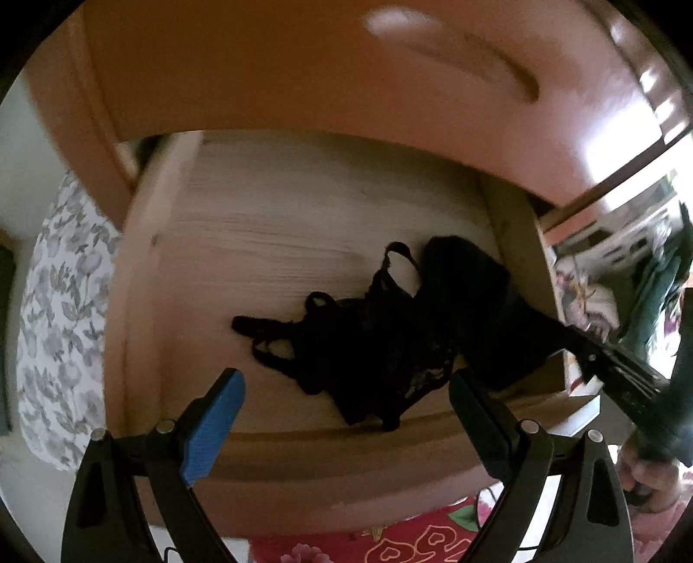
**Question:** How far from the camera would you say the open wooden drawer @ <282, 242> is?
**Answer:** Its depth is about 20.8 cm.

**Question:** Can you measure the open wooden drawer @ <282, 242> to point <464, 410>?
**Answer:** Somewhere around 17.6 cm.

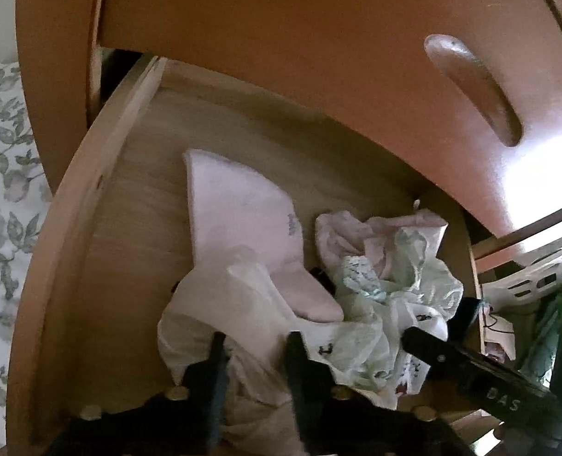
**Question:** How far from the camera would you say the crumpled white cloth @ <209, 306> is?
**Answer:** Its depth is about 11.1 cm.

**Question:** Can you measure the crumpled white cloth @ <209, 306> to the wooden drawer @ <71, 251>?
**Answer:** Somewhere around 7.4 cm.

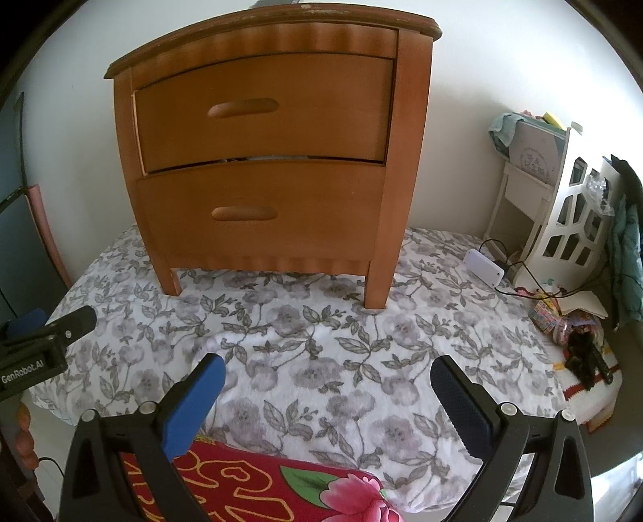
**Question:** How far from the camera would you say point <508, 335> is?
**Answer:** Its depth is about 40.9 cm.

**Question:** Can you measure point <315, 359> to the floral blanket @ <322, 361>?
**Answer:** Somewhere around 1.2 cm.

